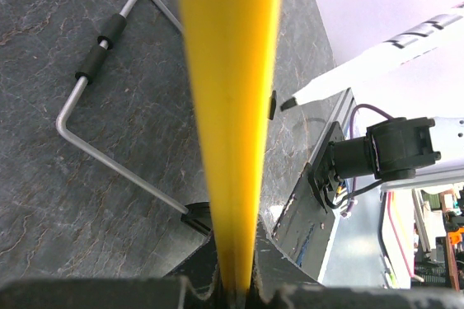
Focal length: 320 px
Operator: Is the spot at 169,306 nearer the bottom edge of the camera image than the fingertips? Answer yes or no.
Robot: Yes.
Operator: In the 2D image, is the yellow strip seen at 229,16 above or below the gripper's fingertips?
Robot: The yellow strip seen at 229,16 appears above the gripper's fingertips in the 2D image.
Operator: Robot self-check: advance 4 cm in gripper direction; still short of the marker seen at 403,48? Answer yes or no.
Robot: no
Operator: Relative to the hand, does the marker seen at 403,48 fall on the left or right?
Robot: Should be right.
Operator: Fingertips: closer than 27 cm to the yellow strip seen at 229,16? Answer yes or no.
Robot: yes
